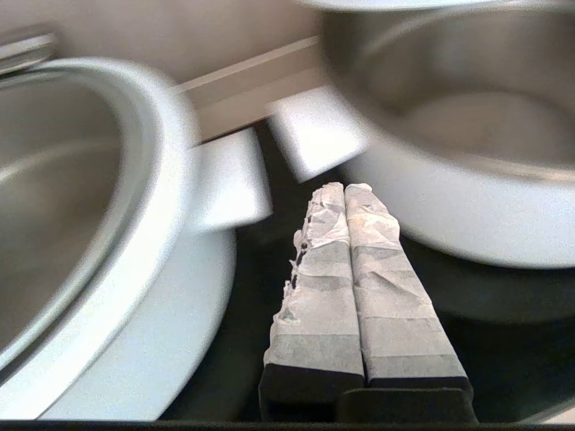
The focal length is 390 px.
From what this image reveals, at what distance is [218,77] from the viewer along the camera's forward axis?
1.537ft

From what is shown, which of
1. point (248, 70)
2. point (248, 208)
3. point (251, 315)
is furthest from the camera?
point (248, 70)

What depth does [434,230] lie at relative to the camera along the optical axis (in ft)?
0.911

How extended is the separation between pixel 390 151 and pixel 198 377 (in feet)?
0.678

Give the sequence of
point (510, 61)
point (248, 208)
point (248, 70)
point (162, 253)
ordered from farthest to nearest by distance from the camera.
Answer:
point (248, 70)
point (510, 61)
point (248, 208)
point (162, 253)

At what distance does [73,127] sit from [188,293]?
0.191m

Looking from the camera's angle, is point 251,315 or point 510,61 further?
point 510,61

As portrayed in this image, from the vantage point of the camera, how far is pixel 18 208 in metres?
0.361

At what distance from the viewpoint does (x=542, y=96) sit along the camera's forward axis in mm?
378

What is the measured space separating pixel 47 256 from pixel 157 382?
18.3 cm

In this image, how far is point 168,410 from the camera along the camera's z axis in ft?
0.896

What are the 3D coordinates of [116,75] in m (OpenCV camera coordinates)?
(-0.135, -0.110, 0.317)

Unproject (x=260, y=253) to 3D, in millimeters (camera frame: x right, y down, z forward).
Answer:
(-22, 32, 330)

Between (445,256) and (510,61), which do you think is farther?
(510,61)

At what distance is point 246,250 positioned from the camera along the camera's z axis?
336mm

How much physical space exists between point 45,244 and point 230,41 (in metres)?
0.294

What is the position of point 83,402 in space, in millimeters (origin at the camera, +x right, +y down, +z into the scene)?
(-109, 100, 212)

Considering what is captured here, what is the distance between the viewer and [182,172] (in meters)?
0.245

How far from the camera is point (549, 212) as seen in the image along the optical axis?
0.711ft

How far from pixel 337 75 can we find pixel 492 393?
0.772ft

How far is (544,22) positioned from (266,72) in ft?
0.985

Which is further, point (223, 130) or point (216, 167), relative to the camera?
point (223, 130)

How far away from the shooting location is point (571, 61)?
1.207 feet
